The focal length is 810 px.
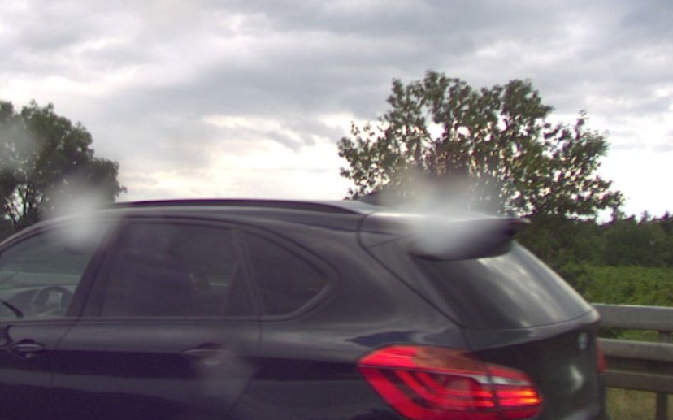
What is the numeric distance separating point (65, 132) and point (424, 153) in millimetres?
19360

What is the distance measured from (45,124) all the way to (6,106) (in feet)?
8.67

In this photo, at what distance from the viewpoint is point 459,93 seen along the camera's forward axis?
30.0m

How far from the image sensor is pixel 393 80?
30.1 metres

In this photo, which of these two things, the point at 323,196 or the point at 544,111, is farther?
the point at 544,111

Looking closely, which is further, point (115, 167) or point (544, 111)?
point (115, 167)

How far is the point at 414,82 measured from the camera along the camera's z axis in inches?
1181

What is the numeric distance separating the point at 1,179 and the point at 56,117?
472 cm

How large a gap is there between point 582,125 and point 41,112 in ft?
81.3

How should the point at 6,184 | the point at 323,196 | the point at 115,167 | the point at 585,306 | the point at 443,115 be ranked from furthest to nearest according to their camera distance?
the point at 115,167
the point at 6,184
the point at 443,115
the point at 323,196
the point at 585,306

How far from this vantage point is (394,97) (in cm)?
3119

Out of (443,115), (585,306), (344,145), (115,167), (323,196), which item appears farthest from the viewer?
(115,167)

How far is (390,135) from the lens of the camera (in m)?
28.5

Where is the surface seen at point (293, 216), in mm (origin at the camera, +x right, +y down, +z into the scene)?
(-155, 21, 2913)

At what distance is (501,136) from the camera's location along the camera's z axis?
29.9 metres

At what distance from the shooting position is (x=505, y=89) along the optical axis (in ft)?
95.1

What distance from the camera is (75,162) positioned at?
39364mm

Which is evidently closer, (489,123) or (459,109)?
(489,123)

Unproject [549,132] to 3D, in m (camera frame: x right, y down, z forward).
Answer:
(6.99, -2.57, 30.08)

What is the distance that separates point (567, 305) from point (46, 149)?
128 feet

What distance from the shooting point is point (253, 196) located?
2992 millimetres

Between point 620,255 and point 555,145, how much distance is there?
28.1m

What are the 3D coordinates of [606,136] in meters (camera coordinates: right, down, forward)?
(8.52, -2.36, 29.21)
